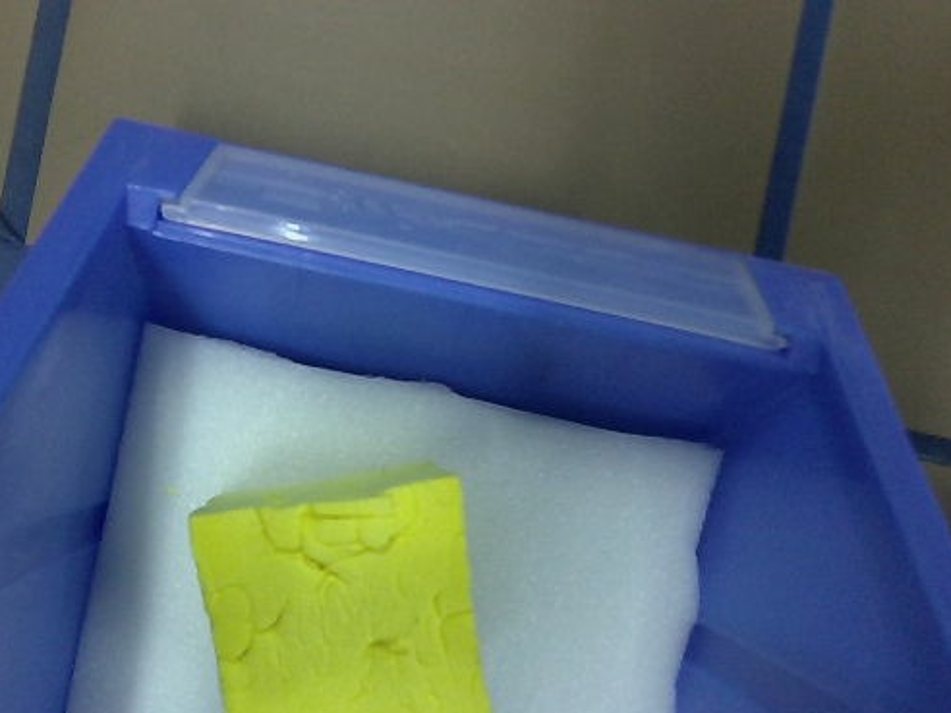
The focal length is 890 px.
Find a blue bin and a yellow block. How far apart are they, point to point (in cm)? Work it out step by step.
Blue bin: at (828, 657), depth ≈ 19.7 cm
Yellow block: at (335, 584), depth ≈ 19.2 cm
Gap across the image ≈ 11.0 cm
Depth gap = 19.7 - 19.2 = 0.5 cm
Straight-line distance = sqrt(gap across the image^2 + depth gap^2) = sqrt(11.0^2 + 0.5^2) = 11.0 cm
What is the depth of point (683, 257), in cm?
23.2
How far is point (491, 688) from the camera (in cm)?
25.4
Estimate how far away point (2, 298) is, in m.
0.180
